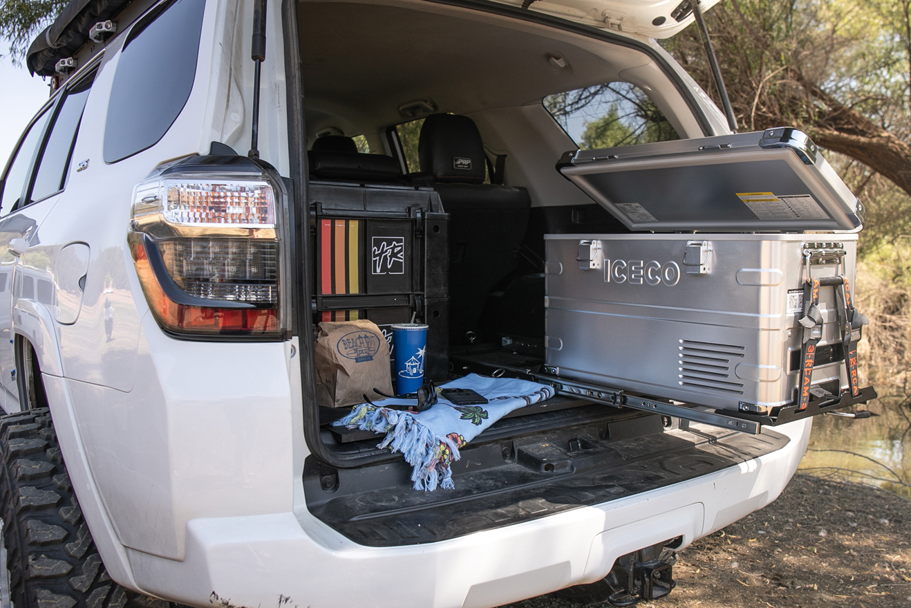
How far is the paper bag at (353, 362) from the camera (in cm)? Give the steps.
Endpoints: (353, 320), (353, 405)
Actual size: about 27.7 cm
Size in pixels = 405 - 320 = 85 px
Focal length: about 720 px
Distance from the camera = focal length * actual size / size in pixels = 720 * 27.7 / 85 = 234.6 cm
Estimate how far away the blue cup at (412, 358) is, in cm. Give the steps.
Endpoints: (410, 323), (413, 392)
Actual size: about 24.6 cm
Size in pixels = sqrt((413 - 410)^2 + (392 - 323)^2) = 69 px
Distance from the camera = focal length * actual size / size in pixels = 720 * 24.6 / 69 = 256.7 cm
